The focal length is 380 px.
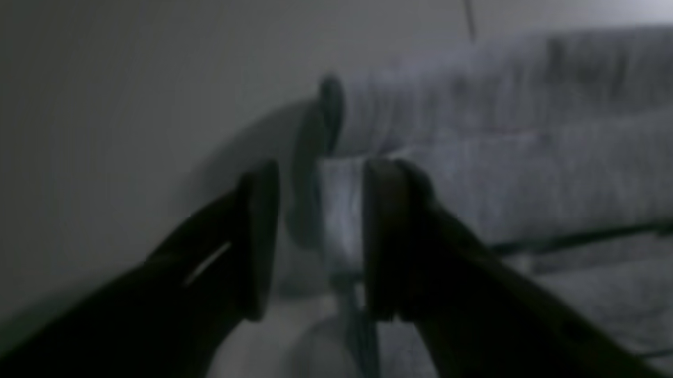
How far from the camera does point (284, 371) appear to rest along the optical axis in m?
0.156

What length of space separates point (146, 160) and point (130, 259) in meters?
0.040

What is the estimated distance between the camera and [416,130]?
14.2 cm

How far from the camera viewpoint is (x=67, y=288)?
14.5 cm

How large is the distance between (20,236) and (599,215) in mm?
229

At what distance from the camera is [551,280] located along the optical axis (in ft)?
0.499

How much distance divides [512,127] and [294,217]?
0.095 meters

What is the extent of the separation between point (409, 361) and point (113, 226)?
5.03 inches

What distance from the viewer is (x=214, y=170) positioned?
0.153m

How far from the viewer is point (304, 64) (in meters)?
0.158

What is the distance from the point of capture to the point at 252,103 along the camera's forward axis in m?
0.155

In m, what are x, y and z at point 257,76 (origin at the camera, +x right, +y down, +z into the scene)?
(-0.032, -0.046, 0.156)

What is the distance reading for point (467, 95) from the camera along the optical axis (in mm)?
143

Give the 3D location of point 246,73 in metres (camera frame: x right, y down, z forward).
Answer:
(-0.037, -0.047, 0.155)

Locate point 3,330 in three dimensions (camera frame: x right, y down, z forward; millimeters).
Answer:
(-130, 55, 142)

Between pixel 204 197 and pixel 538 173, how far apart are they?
133 millimetres

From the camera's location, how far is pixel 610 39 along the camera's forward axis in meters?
0.151
